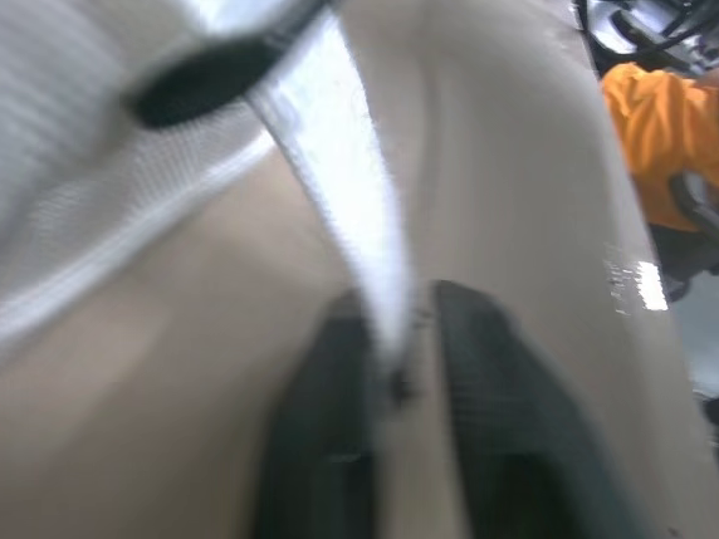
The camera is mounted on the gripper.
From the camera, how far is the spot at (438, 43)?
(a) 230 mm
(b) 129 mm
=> (a)
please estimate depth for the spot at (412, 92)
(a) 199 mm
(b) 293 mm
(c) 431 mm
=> (a)
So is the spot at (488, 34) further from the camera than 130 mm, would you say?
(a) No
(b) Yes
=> (b)
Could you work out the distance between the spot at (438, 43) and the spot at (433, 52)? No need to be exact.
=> 10 mm
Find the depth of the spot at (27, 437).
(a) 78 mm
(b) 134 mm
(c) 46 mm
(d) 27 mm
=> (a)
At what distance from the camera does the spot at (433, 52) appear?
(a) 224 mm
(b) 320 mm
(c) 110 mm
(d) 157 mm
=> (a)
